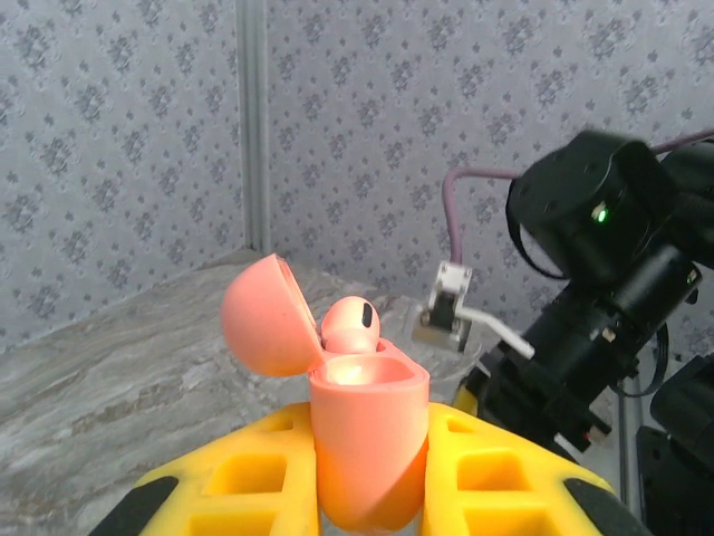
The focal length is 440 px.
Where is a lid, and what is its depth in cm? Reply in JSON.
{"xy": [269, 326], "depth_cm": 6.8}
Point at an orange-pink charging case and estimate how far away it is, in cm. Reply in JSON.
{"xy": [368, 395], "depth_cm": 6.8}
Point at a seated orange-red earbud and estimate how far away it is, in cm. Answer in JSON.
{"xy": [350, 324], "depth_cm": 10.2}
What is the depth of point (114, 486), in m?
0.395
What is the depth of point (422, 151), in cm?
74.8
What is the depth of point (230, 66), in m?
0.809
